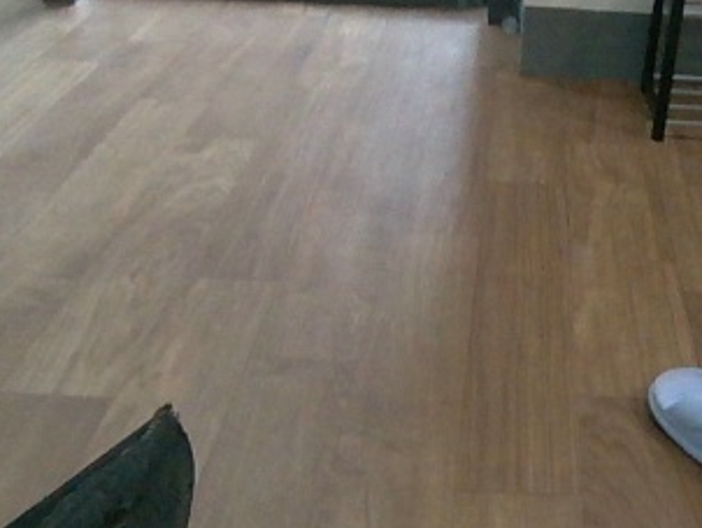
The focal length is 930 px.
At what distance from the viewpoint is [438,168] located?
119.7 cm

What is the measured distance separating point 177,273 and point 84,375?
172 mm

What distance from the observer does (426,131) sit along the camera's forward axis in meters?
1.29

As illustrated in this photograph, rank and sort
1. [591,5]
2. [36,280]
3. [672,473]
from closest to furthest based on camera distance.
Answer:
[672,473] < [36,280] < [591,5]

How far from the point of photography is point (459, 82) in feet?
4.70

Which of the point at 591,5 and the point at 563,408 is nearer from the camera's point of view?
the point at 563,408

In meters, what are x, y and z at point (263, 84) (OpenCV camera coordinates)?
(-0.130, -0.275, 1.451)

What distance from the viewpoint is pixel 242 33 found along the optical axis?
5.400 feet

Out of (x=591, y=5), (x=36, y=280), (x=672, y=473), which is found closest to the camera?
(x=672, y=473)

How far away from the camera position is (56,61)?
5.143 ft

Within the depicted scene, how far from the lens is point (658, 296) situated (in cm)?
93.1

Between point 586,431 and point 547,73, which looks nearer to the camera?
point 586,431

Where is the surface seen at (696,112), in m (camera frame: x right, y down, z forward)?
(0.506, -0.222, 1.306)

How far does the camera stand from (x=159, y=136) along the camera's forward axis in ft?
4.31

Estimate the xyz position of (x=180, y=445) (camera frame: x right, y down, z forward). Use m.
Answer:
(-0.017, 0.019, 0.098)

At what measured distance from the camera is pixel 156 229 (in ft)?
3.62

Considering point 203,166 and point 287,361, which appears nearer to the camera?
point 287,361

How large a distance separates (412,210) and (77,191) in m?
0.41

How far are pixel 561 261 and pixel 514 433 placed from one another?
27.3 centimetres

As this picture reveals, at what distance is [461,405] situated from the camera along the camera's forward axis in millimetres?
821

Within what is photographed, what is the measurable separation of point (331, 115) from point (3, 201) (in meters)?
0.45

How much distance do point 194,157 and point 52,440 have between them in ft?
1.71

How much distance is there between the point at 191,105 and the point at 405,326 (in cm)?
62.5
